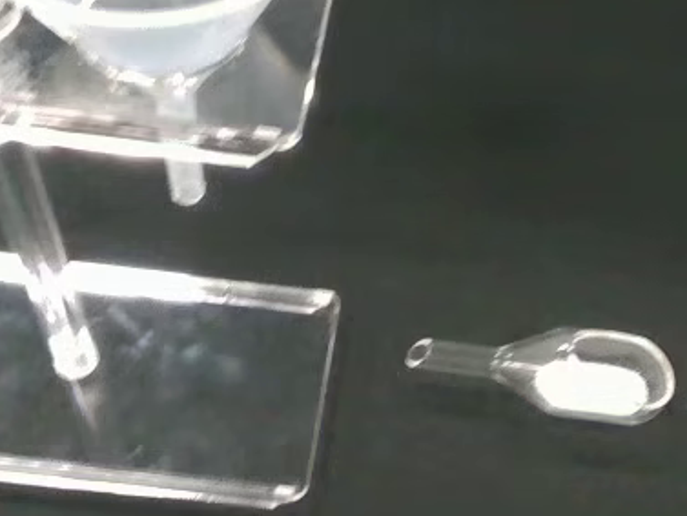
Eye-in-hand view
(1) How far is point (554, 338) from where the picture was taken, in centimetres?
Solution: 44.8 cm
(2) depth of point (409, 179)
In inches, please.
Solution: 20.6 in
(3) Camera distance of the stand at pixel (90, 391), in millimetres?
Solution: 449 mm
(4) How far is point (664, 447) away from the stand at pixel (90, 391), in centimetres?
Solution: 23.0 cm
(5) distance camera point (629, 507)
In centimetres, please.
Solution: 42.1 cm
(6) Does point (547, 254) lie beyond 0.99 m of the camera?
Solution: nope
